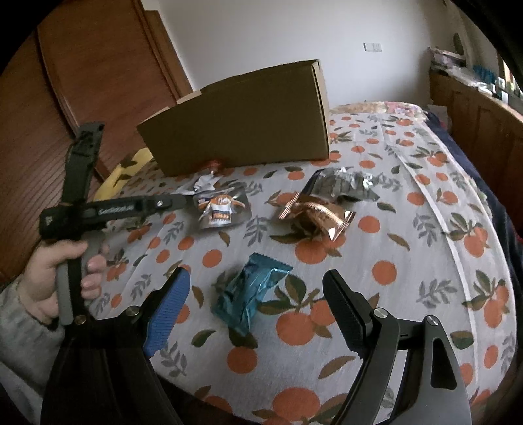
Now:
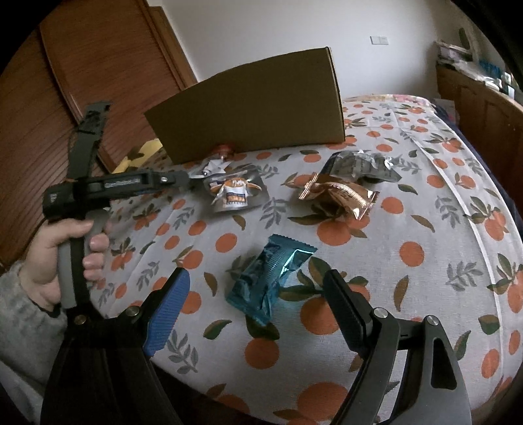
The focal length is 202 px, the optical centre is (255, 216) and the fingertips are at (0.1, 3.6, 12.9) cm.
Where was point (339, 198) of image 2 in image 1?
[316, 219]
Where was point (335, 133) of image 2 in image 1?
[320, 150]
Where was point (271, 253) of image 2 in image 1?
[249, 272]
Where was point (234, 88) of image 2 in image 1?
[222, 104]
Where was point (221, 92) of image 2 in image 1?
[210, 108]
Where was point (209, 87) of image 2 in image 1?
[201, 102]
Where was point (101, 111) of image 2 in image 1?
[94, 131]
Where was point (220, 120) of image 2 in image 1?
[210, 136]
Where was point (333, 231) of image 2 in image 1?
[310, 250]
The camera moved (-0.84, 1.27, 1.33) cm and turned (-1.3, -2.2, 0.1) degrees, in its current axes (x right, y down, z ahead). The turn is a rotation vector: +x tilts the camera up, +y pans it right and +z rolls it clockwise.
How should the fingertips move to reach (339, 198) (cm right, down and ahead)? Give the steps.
In image 1: (316, 219)
Lens distortion: too large to triangulate
Depth ~ 14.7 cm
Right of the camera ~ 6.5 cm
Down from the camera ~ -1.4 cm
Offset = (right, down, depth) - fingertips = (6.5, -1.4, 14.7) - (0.1, 3.6, 12.9) = (6.4, -5.0, 1.8) cm
Between the fingers? no
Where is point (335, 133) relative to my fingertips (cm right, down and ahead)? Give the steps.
In image 1: (320, 150)
Lens distortion: too large to triangulate
Depth ~ 22.1 cm
Right of the camera ~ 9.9 cm
Down from the camera ~ -10.3 cm
Offset = (right, down, depth) - fingertips = (9.9, -10.3, 22.1) - (0.1, 3.6, 12.9) = (9.8, -13.9, 9.2) cm
Between the fingers? no
